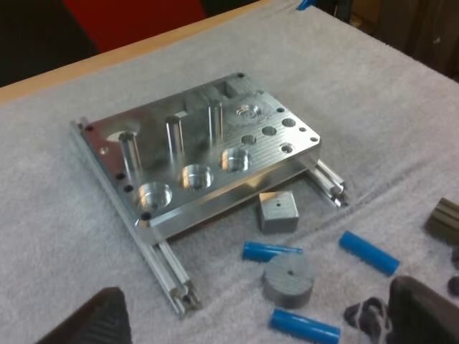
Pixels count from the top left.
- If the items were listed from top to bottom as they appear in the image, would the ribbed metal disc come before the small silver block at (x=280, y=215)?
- no
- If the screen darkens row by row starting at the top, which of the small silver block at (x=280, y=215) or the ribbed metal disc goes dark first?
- the small silver block
